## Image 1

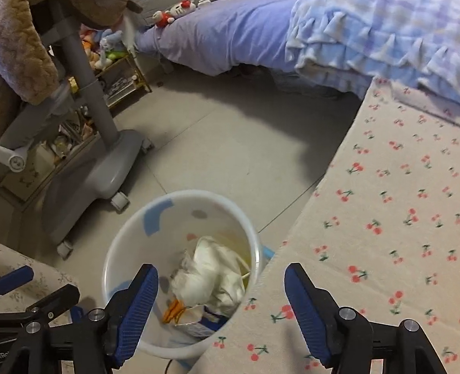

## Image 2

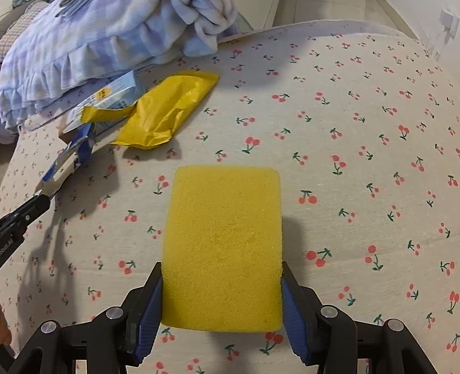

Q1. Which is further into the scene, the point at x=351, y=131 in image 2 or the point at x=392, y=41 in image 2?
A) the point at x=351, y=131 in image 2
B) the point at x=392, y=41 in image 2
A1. B

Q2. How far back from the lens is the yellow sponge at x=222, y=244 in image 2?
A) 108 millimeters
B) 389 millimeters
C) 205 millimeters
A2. A

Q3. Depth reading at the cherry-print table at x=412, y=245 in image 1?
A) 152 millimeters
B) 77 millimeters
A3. A

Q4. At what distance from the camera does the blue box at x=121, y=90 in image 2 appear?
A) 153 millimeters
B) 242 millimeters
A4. B

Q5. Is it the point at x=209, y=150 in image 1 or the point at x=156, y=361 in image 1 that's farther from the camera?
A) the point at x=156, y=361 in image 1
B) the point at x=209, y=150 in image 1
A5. B

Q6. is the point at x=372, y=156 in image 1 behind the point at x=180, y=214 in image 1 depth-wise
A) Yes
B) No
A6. B

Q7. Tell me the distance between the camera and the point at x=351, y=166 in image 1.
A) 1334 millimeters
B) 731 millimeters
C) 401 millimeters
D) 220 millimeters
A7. D

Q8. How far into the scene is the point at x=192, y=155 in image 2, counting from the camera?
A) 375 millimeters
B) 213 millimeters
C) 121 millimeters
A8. B

